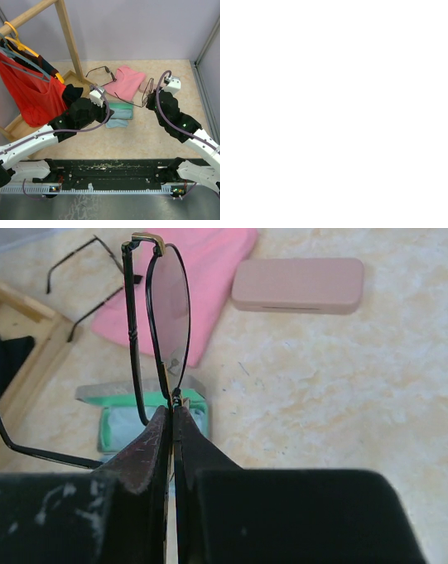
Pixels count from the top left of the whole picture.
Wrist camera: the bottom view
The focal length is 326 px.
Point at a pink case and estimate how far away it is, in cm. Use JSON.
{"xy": [298, 285], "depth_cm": 42.2}
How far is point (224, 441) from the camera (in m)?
0.414
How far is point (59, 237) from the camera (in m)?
0.672
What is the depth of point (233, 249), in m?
0.476
